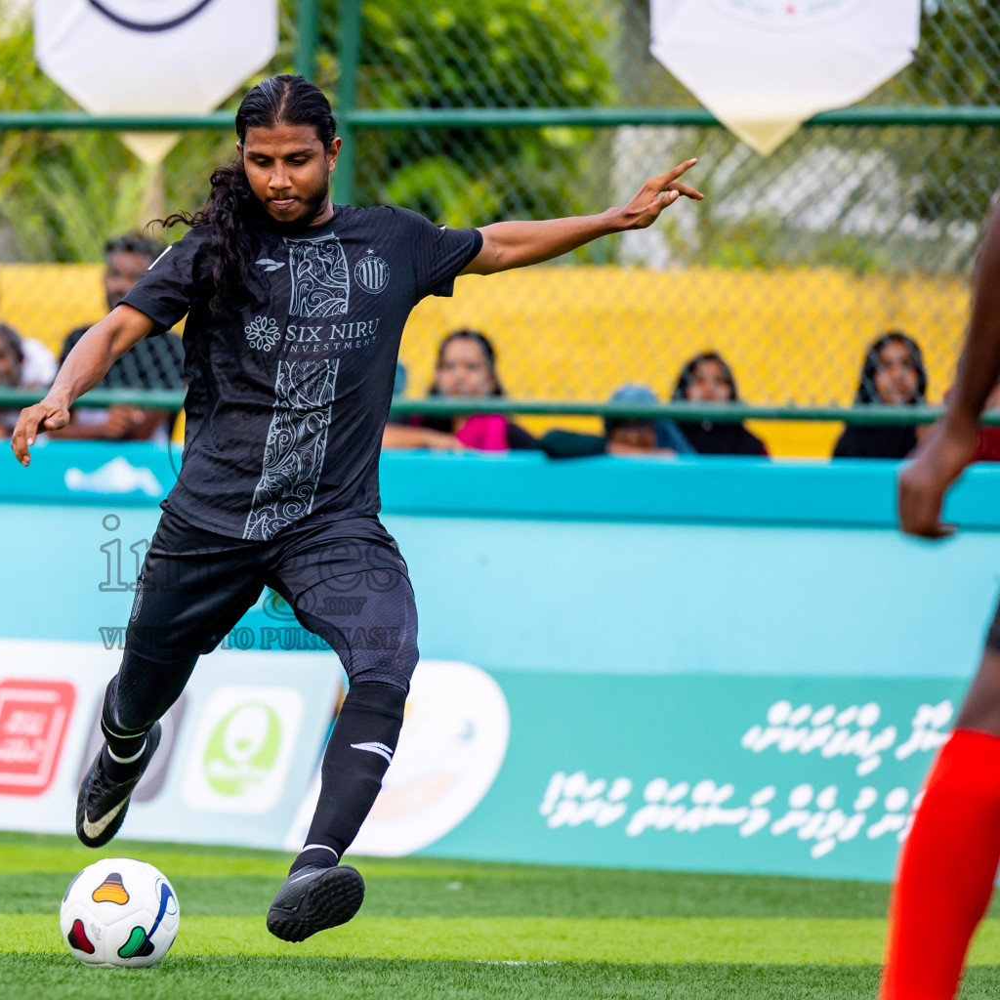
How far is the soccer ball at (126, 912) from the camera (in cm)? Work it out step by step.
Edge pixels: (59, 912), (179, 912)
Actual size ≈ 28.8 cm
Size in the image = 179 − 59 = 120 px
Focal length ≈ 3310 px
Depth = focal length × actual size / size in the image = 3310 × 28.8 / 120 = 794.4 cm
